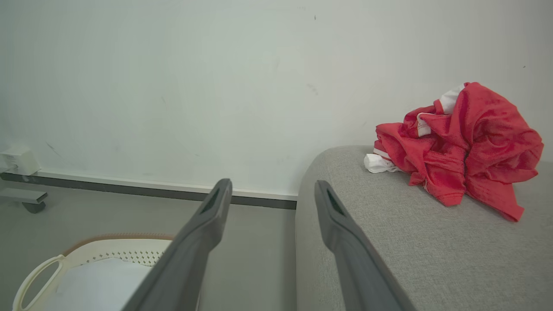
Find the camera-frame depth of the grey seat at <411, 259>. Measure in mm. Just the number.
232

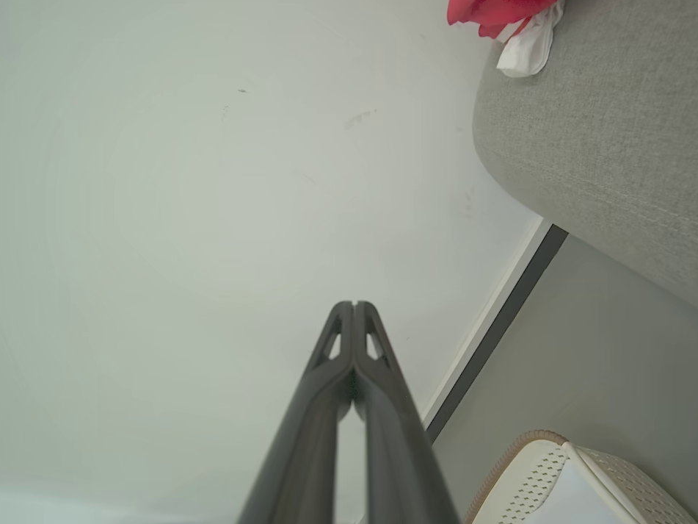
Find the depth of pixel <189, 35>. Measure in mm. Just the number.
484

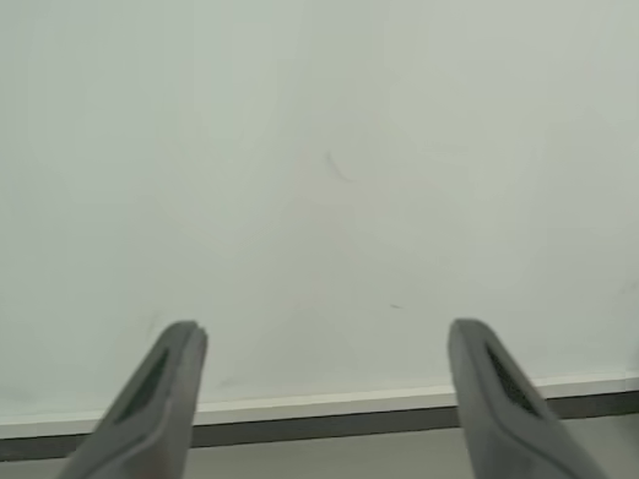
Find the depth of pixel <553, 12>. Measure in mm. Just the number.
571

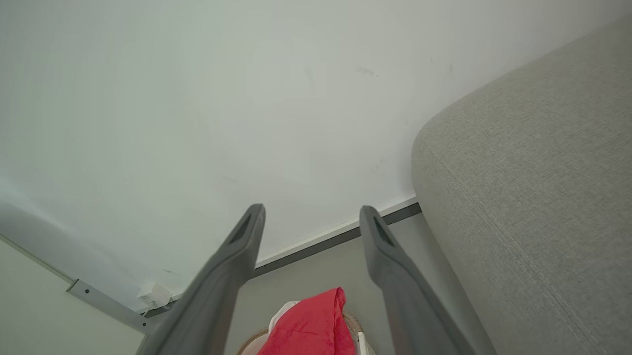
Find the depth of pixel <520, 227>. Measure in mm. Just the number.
215

